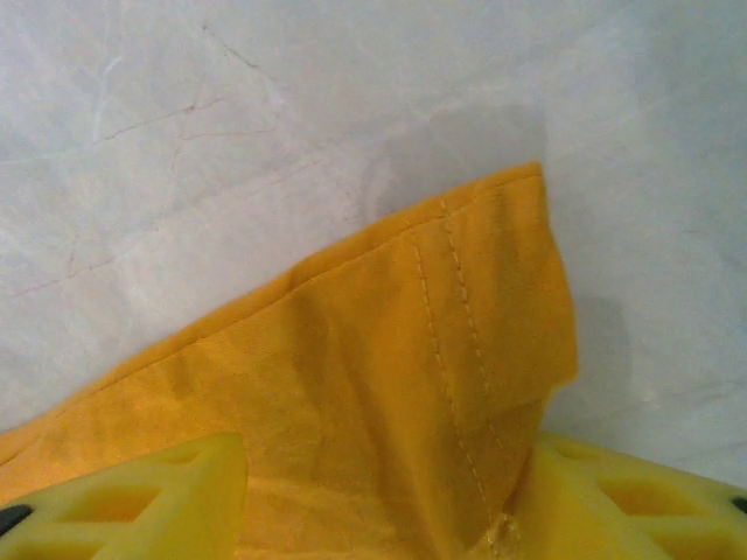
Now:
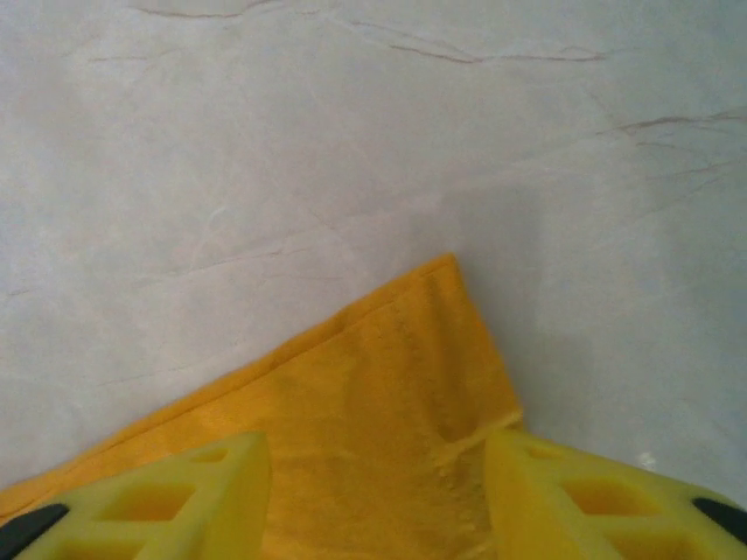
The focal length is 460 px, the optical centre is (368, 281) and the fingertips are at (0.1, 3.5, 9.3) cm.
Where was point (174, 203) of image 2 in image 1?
[60, 58]
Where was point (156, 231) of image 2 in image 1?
[46, 98]
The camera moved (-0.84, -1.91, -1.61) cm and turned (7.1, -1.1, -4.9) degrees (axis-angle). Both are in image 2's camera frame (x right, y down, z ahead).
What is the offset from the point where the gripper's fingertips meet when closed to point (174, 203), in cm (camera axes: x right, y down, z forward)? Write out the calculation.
In image 1: (60, 58)
Lens distortion: small
With the camera's turn undone = (60, 58) rotated by (-7.1, 1.1, 4.9) degrees = (105, 104)
Shift in y = 104 - 203 = -99 px
Pixels from centre = 104 - 281 = -177 px
Depth = (focal length * move down - pixels from centre * move ahead) / shift = (460 * (-1.91) - (-177) * (-1.61)) / (-99) = (-878.6 - 284.97) / (-99) = -1163.57 / (-99) = 11.8 cm
Right of the camera = (x - centre x) * depth / focal length = (174 - 368) * 11.8 / 460 = -5.0 cm
Down from the camera = (y - centre y) * depth / focal length = (203 - 281) * 11.8 / 460 = -2.0 cm
From the fingertips = (right, down, depth) - fingertips = (-5.0, -2.0, 11.8) - (0.1, 3.5, 9.3) = (-5.1, -5.5, 2.5) cm
Between the fingers? no
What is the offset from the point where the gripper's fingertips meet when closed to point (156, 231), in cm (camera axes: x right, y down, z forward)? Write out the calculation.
In image 1: (46, 98)
Lens distortion: small
With the camera's turn undone = (46, 98) rotated by (-7.1, 1.1, 4.9) degrees = (86, 138)
Shift in y = 138 - 231 = -93 px
Pixels from centre = 138 - 281 = -143 px
Depth = (focal length * move down - pixels from centre * move ahead) / shift = (460 * (-1.91) - (-143) * (-1.61)) / (-93) = (-878.6 - 230.23) / (-93) = -1108.83 / (-93) = 11.9 cm
Right of the camera = (x - centre x) * depth / focal length = (156 - 368) * 11.9 / 460 = -5.5 cm
Down from the camera = (y - centre y) * depth / focal length = (231 - 281) * 11.9 / 460 = -1.3 cm
From the fingertips = (right, down, depth) - fingertips = (-5.5, -1.3, 11.9) - (0.1, 3.5, 9.3) = (-5.6, -4.8, 2.6) cm
Between the fingers? no
